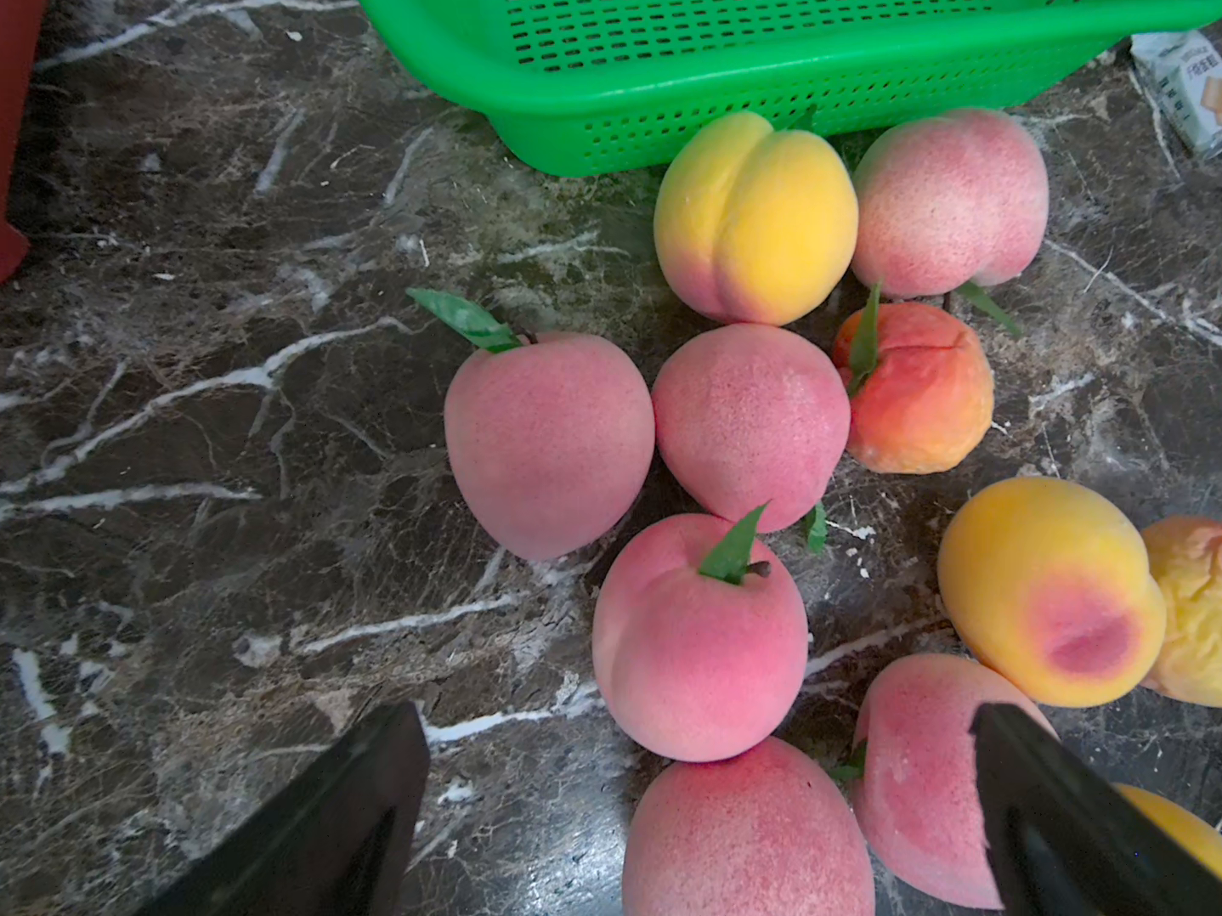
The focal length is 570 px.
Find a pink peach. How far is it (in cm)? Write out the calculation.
Pixel: (743, 835)
Opposite edges: (630, 828), (857, 828)
Size in pixels = 857 − 630 = 227 px
True size ≈ 7.5 cm
Distance = focal length × true size / size in pixels = 570 × 7.5 / 227 = 18.8 cm
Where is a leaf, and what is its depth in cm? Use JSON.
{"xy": [460, 314], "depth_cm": 19.6}
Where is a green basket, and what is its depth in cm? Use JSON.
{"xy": [608, 20], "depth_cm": 29.2}
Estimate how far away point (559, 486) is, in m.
0.188
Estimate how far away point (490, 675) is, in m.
0.233
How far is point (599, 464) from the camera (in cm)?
19.1
